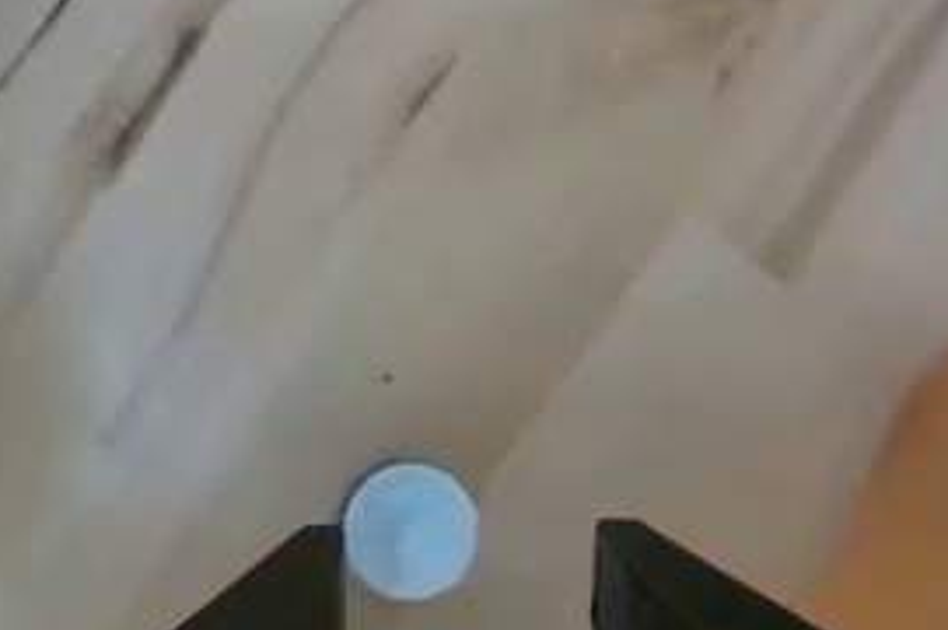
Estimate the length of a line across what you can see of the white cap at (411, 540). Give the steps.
True size ≈ 2.1 cm
Endpoints: (411, 463), (411, 600)
Size in the image = 600 − 463 = 137 px
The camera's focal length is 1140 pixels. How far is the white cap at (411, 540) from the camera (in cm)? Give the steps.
Distance = focal length × true size ÷ size in the image = 1140 × 2.1 ÷ 137 = 17.5 cm
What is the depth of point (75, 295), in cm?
18.0
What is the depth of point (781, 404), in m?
0.182
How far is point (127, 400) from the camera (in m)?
0.180
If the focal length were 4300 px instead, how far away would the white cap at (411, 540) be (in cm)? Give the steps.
Distance = focal length × true size ÷ size in the image = 4300 × 2.1 ÷ 137 = 65.9 cm
